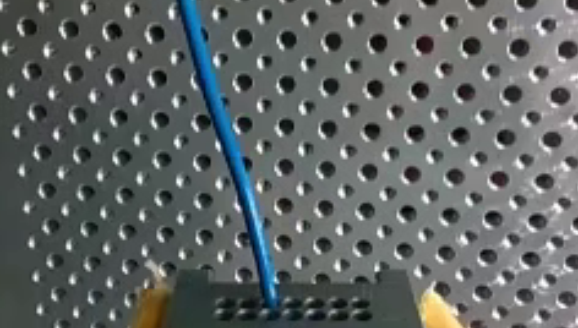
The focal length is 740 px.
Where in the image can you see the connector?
(292,326)

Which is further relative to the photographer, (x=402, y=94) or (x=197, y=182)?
(x=197, y=182)

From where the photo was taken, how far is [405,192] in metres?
0.350

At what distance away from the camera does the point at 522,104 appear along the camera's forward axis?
33.1cm

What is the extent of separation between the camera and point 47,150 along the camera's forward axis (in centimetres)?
36.6

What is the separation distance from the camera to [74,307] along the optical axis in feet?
1.288

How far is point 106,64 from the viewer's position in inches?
13.57

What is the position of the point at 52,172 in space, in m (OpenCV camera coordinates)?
(-0.118, 0.004, 0.366)

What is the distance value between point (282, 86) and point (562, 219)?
0.145 metres

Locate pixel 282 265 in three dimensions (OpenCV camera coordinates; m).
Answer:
(-0.003, 0.052, 0.372)

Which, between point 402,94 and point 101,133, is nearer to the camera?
point 402,94

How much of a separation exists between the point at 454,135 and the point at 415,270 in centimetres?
7.1

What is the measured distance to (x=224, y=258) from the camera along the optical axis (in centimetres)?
37.6

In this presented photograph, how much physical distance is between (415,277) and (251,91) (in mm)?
123

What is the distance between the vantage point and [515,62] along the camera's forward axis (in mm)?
325

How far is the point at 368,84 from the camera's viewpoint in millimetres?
339

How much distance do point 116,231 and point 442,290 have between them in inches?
6.63
